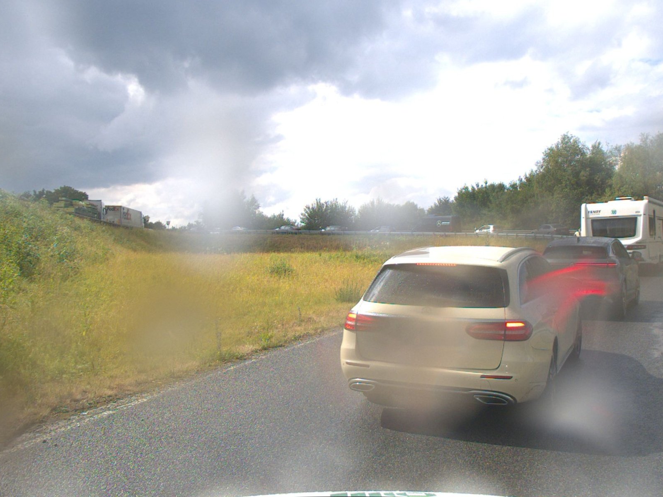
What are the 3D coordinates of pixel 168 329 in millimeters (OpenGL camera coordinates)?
(-3065, -1457, -12694)

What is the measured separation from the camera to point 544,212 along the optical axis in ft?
260

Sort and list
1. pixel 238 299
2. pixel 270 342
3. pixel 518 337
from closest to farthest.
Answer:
pixel 518 337 → pixel 270 342 → pixel 238 299

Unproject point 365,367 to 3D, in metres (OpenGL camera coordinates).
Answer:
(0.28, -0.95, -5.63)

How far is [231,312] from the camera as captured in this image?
47.9 feet

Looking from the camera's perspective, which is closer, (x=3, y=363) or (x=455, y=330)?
(x=455, y=330)

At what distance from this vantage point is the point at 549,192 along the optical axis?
77.5 m

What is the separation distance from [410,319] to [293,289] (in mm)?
14912

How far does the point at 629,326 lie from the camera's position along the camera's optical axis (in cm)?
1157

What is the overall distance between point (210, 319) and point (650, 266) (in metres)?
16.2

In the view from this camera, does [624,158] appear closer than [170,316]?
No

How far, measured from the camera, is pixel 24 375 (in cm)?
812

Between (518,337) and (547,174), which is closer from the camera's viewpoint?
(518,337)

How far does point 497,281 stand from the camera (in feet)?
17.5

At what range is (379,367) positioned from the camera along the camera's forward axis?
5.56 meters

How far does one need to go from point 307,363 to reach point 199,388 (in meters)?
1.78

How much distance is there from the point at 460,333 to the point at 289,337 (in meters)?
5.83

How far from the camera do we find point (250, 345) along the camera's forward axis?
10005mm

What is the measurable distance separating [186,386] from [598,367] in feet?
16.1

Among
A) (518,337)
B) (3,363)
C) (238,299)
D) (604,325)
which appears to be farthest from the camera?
(238,299)

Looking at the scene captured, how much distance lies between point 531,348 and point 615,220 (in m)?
20.3

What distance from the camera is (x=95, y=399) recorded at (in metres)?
6.69

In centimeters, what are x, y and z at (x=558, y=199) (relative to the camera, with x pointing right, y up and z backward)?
(2581, 536, -7534)
